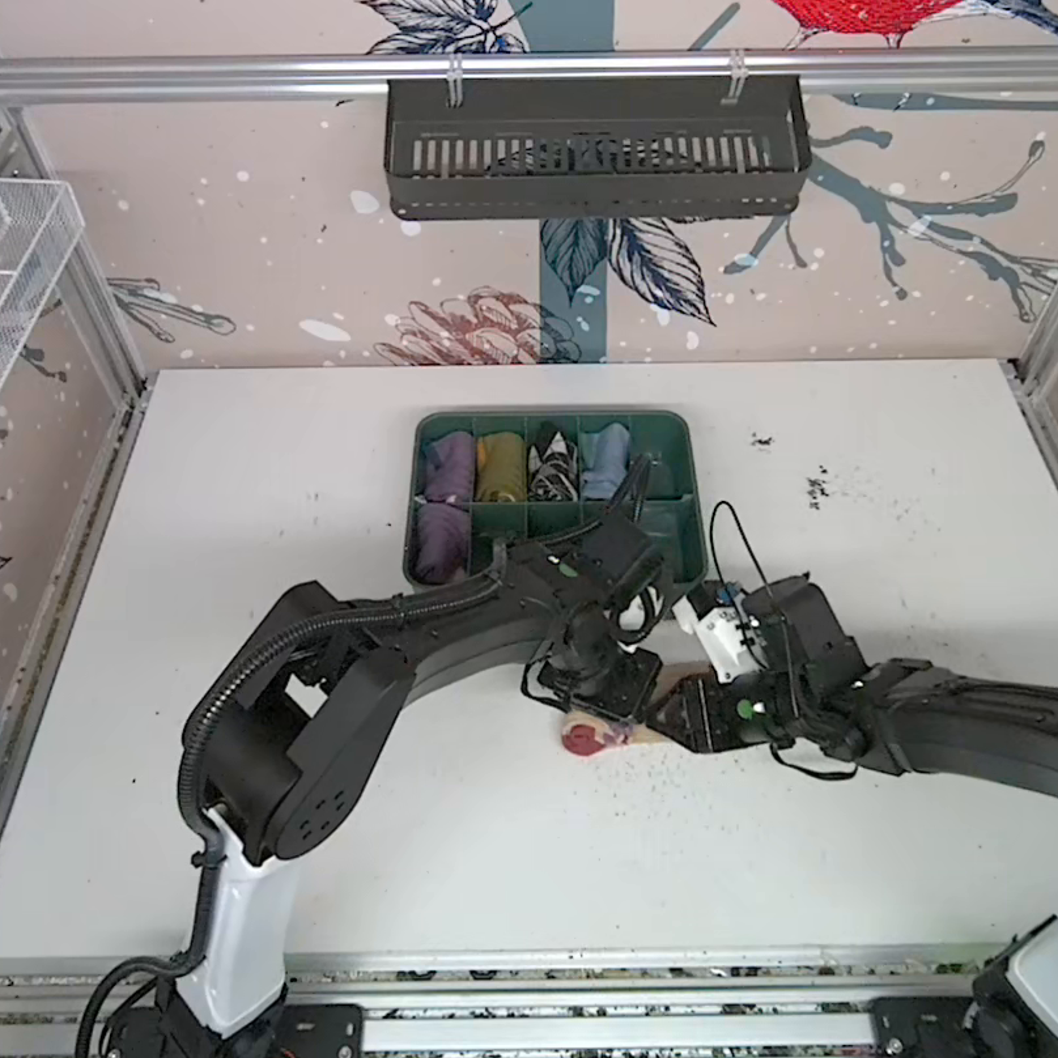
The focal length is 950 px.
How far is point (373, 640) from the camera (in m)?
0.540
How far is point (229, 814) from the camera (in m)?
0.546
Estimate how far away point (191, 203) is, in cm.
107.6
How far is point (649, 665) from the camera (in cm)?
83.0
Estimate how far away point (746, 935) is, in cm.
81.1
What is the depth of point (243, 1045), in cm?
64.5
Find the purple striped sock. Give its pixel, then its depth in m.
(441, 532), 0.980 m
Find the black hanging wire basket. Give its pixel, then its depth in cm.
(730, 157), 94.4 cm
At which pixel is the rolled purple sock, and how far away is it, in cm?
(447, 460), 106.0 cm
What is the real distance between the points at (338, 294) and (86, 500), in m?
0.400
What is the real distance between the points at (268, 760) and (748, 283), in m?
0.867
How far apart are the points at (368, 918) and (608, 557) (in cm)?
37.9
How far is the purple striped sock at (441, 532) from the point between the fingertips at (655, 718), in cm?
28.2
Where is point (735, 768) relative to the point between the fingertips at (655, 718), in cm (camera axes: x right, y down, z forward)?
7.5, 4.6, -0.4
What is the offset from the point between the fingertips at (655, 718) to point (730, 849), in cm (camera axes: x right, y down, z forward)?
6.0, 10.4, -4.9
